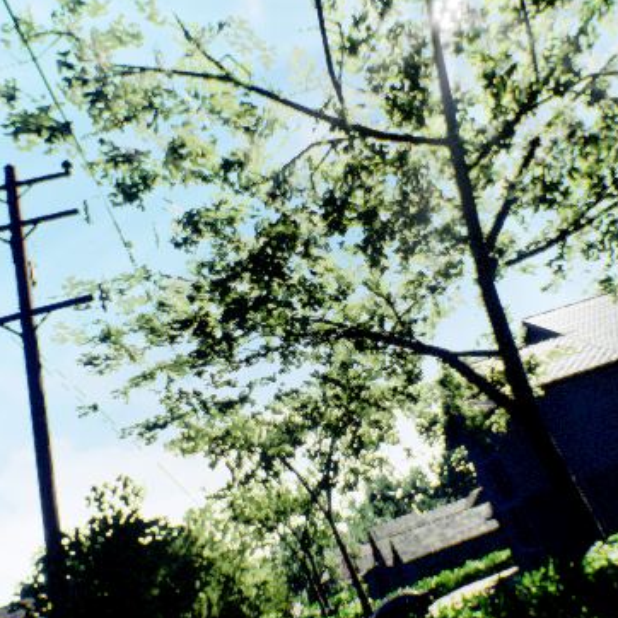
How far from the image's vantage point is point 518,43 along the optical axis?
28.9 feet

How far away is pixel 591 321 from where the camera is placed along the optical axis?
81.1 feet

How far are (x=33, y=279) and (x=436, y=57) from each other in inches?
292

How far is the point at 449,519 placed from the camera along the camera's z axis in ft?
164

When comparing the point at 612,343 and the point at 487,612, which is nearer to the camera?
the point at 487,612

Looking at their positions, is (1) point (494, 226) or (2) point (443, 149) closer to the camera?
(2) point (443, 149)

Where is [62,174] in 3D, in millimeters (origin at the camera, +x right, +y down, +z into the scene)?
(-4219, -2287, 9548)

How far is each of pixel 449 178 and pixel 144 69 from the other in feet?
18.6

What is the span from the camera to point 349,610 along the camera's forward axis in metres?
42.8

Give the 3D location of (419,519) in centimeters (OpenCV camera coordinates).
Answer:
(1254, 2391, 6090)

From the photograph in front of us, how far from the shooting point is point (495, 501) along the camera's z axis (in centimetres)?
2194

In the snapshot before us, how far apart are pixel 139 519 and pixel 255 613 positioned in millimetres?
8365

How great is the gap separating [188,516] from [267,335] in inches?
290

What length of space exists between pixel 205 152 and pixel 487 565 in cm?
4337

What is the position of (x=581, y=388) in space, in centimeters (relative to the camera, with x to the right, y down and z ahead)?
(1026, 300, 2021)

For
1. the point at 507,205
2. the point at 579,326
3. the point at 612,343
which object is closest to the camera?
the point at 507,205

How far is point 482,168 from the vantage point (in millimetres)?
9522

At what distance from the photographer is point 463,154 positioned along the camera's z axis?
9.18 meters

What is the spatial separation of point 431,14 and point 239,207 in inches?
207

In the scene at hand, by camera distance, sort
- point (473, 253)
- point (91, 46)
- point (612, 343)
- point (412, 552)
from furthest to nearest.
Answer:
point (412, 552) → point (612, 343) → point (473, 253) → point (91, 46)

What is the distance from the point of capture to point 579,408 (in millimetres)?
19836

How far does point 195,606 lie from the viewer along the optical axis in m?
8.94

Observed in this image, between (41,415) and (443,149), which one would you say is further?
(443,149)
